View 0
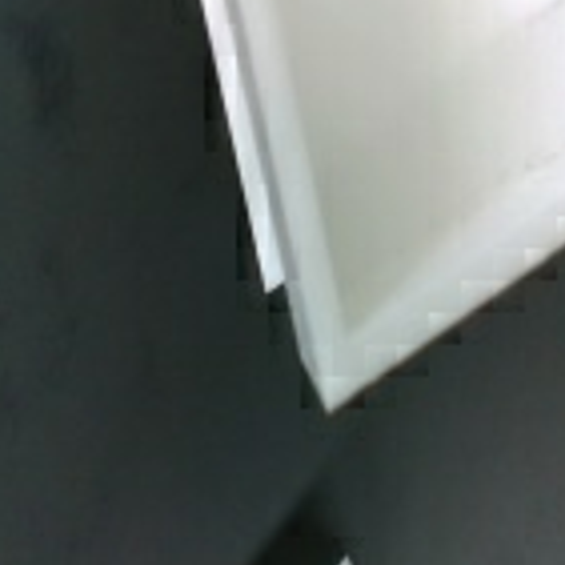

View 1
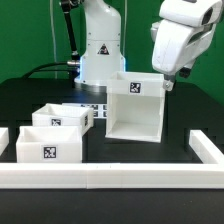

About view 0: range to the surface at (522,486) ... 21.5 cm
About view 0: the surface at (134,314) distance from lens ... 20.0 cm
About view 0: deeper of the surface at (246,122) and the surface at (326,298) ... the surface at (246,122)
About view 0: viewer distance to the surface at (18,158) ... 19.5 cm
